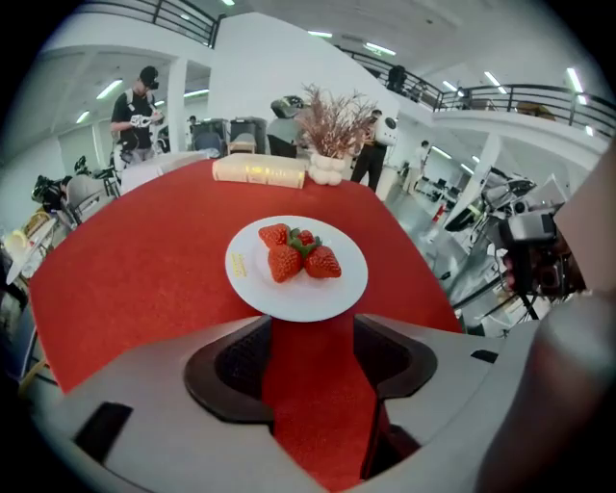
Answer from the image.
can see the plate	True.
